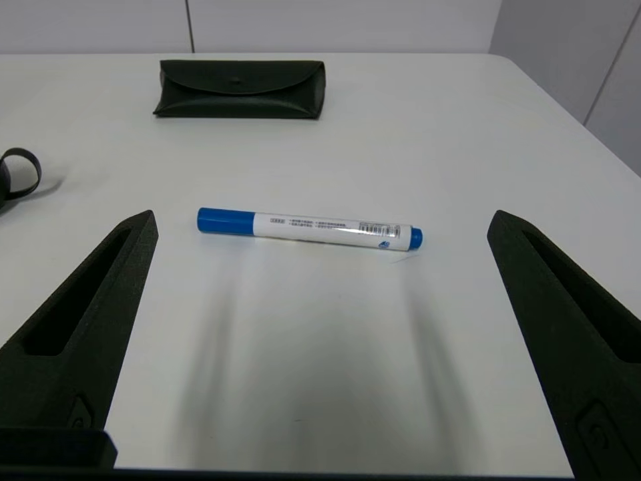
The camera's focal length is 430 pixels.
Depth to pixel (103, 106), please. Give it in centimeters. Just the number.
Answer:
45.1
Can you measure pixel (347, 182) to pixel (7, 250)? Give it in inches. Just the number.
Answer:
10.3
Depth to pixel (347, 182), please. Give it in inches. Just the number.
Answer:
14.5
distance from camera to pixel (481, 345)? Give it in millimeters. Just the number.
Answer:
255
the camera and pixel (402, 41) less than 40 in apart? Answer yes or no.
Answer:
yes
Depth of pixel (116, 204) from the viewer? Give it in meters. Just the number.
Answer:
0.328
